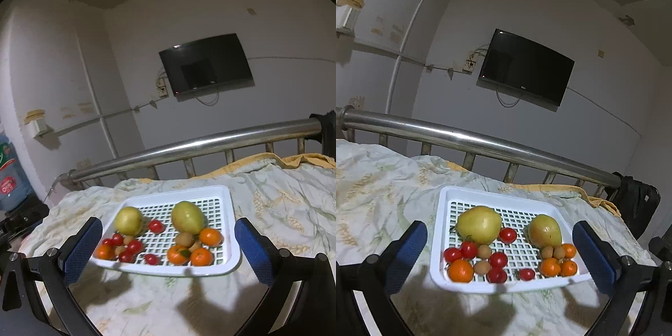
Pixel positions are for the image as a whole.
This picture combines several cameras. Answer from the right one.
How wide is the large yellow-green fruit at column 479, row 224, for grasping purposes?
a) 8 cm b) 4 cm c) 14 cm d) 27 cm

a)

